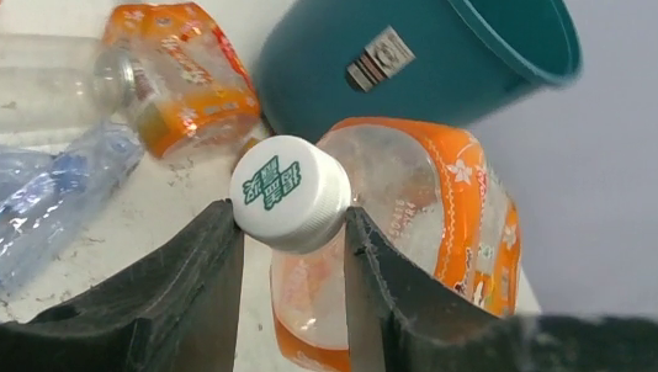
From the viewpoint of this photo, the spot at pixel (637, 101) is 73.2 centimeters away.
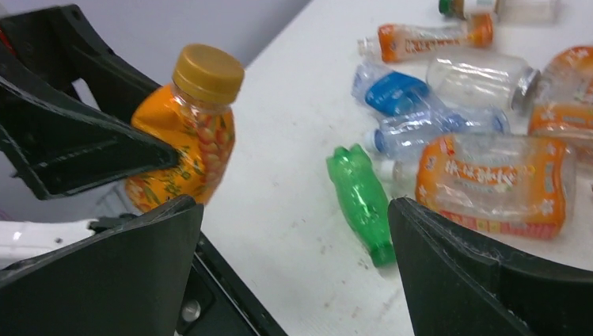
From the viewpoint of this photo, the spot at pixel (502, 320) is 6.8 centimeters away.
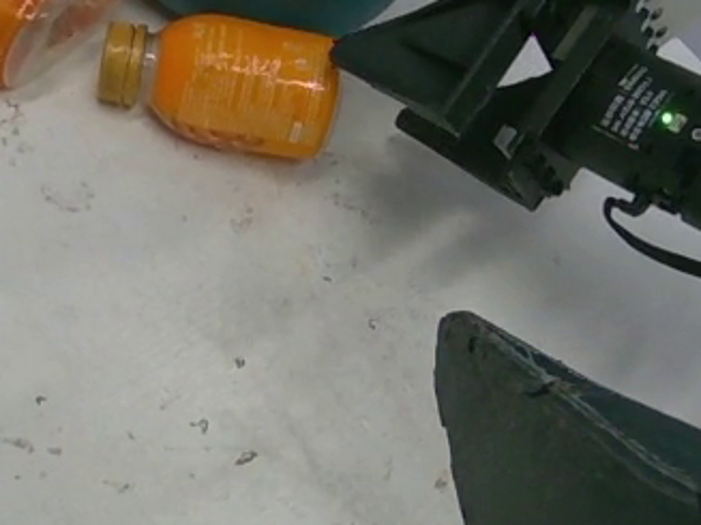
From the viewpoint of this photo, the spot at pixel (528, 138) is 41.5 centimeters away.
